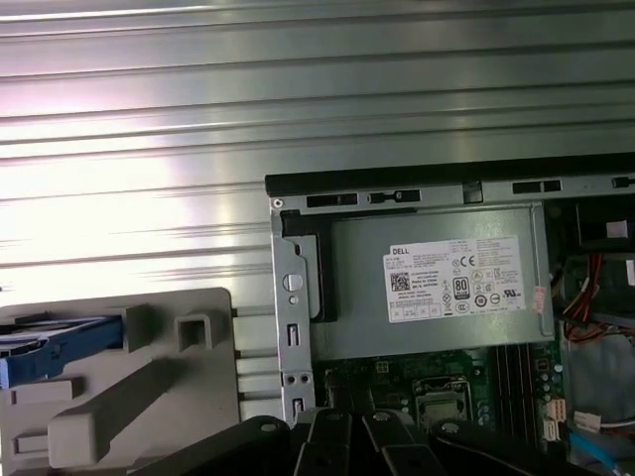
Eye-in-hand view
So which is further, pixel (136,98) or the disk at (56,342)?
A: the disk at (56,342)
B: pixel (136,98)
B: pixel (136,98)
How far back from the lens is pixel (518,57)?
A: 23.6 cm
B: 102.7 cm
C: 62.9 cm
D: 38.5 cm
D: 38.5 cm
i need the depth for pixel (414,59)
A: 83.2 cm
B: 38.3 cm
B: 38.3 cm
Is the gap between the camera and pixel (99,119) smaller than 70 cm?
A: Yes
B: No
A: Yes
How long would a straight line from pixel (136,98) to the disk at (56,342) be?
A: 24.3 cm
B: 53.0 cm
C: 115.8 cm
A: 24.3 cm
